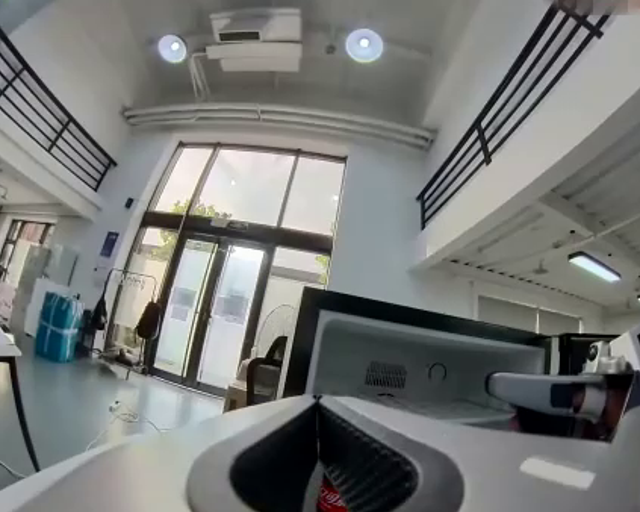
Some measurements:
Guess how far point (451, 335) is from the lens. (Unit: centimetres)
The camera is 24.6 centimetres from point (451, 335).
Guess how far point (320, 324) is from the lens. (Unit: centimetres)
The camera is 22.7 centimetres from point (320, 324).
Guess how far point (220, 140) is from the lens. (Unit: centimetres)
The camera is 399.0 centimetres from point (220, 140).
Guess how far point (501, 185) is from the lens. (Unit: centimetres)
The camera is 161.0 centimetres from point (501, 185).
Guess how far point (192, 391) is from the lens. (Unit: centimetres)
The camera is 267.9 centimetres from point (192, 391).
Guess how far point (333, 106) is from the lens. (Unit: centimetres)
The camera is 376.6 centimetres from point (333, 106).
